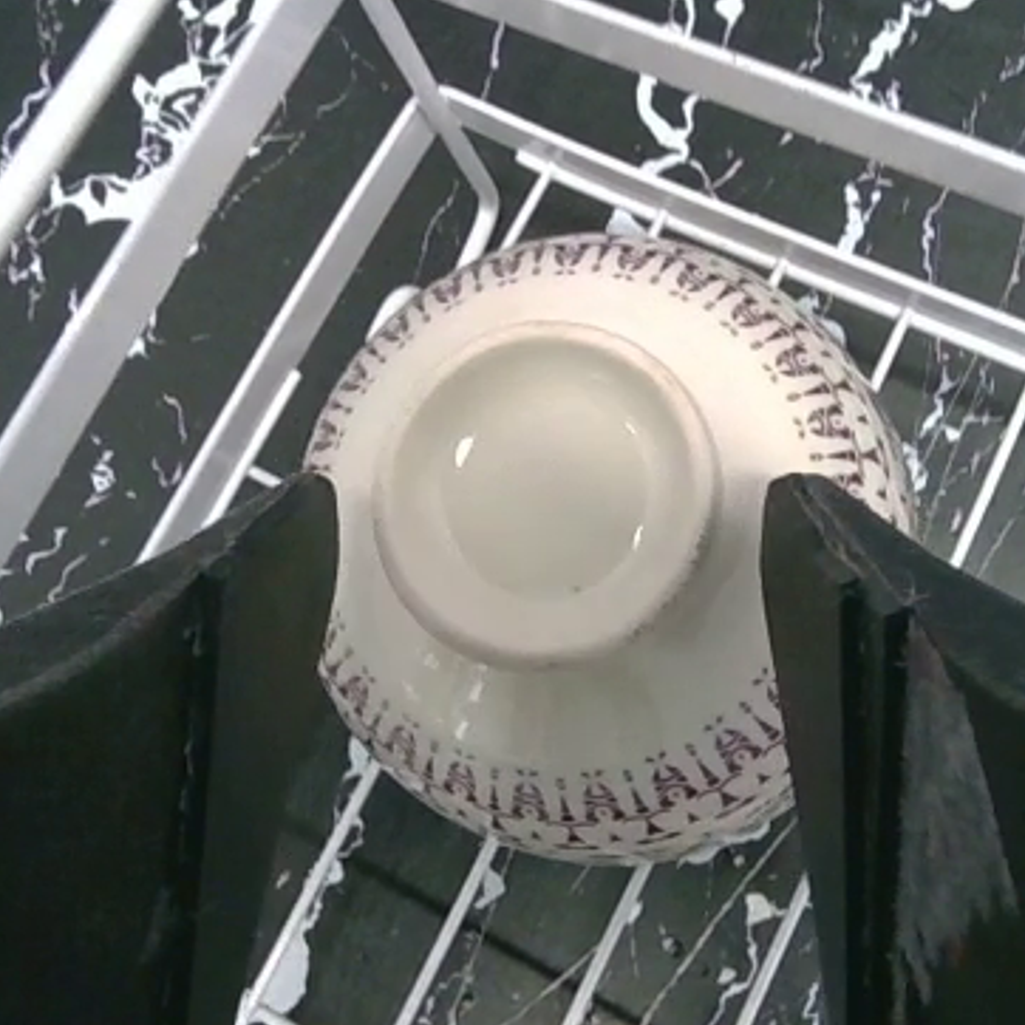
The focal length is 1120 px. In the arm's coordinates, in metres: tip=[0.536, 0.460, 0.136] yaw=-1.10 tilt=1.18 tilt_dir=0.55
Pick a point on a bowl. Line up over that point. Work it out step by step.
Bowl: at (556, 443)
Where the gripper would land: (562, 506)
Error right in the image ~ -0.001 m
Error up in the image ~ 0.009 m
Image right, in the arm's axes = (cos(yaw), sin(yaw)) = (cos(-1.10), sin(-1.10)) = (0.454, -0.891)
Image up, in the arm's axes = (-sin(yaw), cos(yaw)) = (0.891, 0.454)
Move = error right * image right + error up * image up = -0.001 * (0.454, -0.891) + 0.009 * (0.891, 0.454) = (0.008, 0.005) m
Target = tip + move = (0.536, 0.460) + (0.008, 0.005) = (0.544, 0.465) m
Length of the move = sqrt(0.008**2 + 0.005**2) = 0.009 m
Lined up before the move (within 0.02 m)? 0.009 < 0.02, so yes
